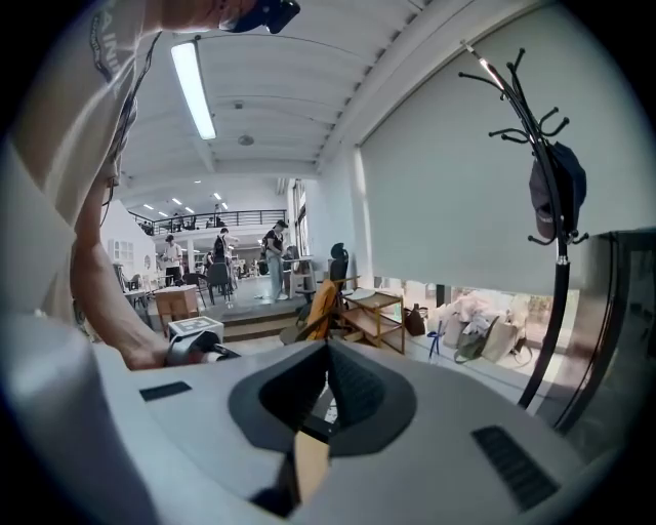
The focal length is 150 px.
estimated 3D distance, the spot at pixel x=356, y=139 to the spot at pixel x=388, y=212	123.3 centimetres
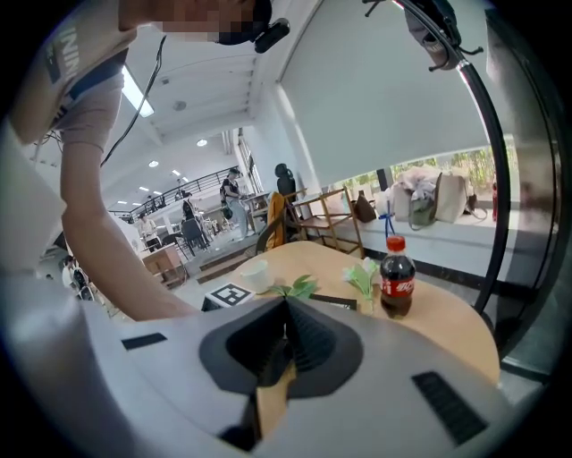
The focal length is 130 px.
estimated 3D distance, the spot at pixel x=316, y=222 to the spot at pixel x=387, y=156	82.0 centimetres
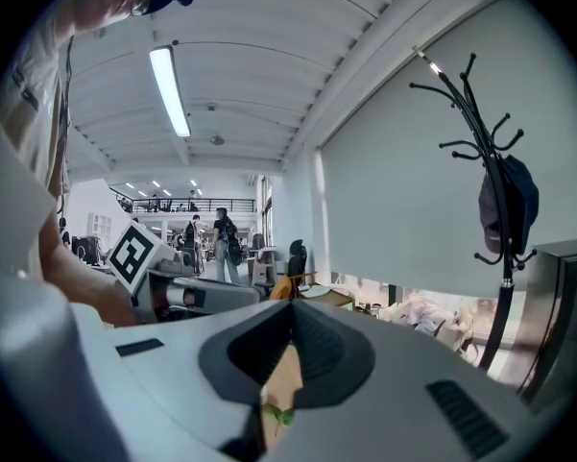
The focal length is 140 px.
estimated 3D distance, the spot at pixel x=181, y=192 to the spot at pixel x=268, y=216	308.9 centimetres
